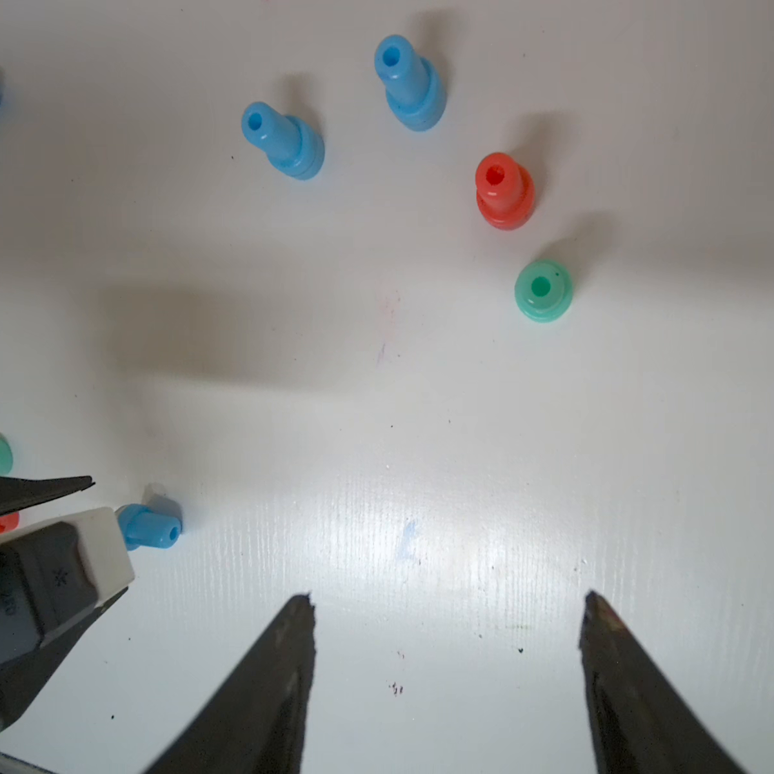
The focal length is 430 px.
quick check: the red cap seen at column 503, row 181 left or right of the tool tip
Right
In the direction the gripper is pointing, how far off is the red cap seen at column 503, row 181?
12.5 cm
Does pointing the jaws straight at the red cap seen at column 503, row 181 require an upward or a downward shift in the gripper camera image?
Up
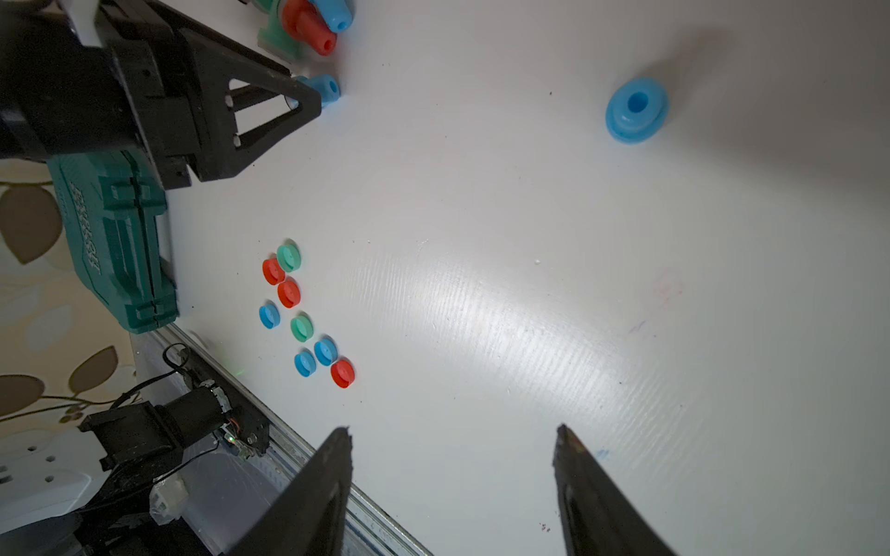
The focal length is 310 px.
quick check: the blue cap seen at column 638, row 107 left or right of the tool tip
Right
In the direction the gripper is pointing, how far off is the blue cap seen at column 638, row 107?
9.3 cm
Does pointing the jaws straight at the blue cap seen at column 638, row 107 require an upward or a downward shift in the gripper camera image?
Up
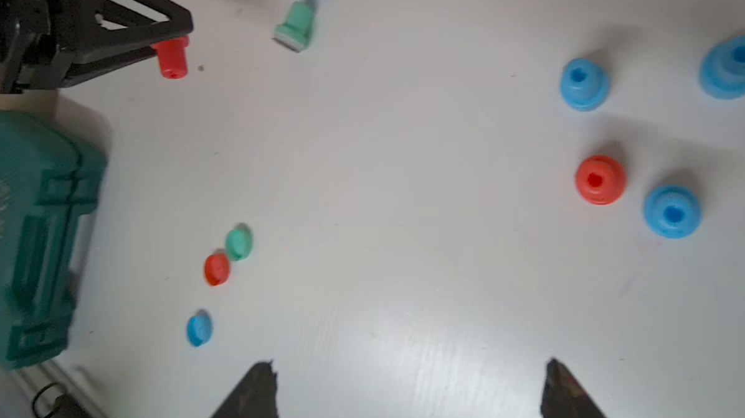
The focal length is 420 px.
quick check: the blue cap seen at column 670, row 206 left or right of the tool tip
Right
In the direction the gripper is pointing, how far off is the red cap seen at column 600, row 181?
13.6 cm
